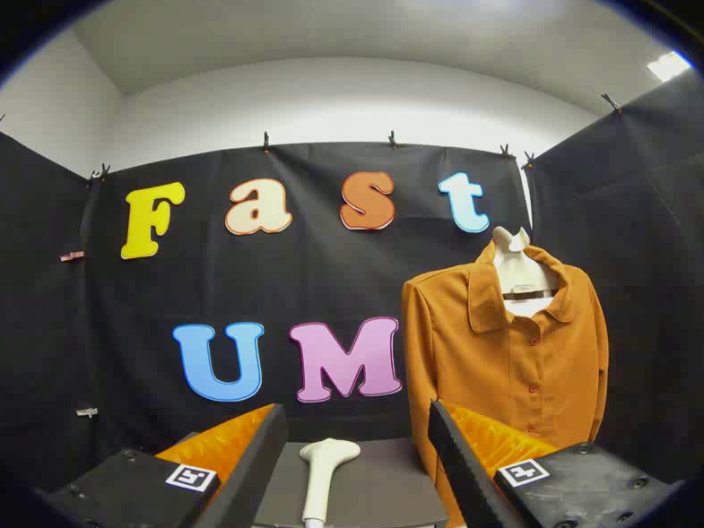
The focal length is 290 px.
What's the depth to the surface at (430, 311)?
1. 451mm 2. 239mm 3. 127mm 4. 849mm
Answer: 1
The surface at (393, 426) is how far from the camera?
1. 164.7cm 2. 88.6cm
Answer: 2
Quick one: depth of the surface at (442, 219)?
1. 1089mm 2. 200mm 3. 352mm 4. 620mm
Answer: 1
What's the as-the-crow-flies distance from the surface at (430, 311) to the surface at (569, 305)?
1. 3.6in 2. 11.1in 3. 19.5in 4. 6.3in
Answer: 2
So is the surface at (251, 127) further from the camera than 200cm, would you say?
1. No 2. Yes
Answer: 1
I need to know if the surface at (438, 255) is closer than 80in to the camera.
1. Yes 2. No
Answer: 1
